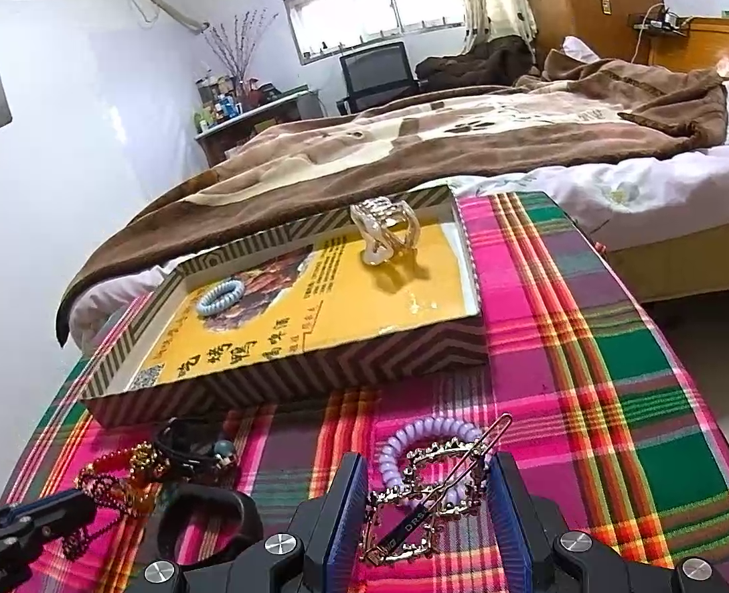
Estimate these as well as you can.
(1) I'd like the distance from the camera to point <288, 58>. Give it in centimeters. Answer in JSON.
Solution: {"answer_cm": 250.6}
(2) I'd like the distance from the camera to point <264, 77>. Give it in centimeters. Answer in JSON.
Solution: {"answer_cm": 256.7}
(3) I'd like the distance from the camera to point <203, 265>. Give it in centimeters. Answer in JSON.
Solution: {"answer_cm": 46.7}
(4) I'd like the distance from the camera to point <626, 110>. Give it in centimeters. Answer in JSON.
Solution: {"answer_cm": 98.0}
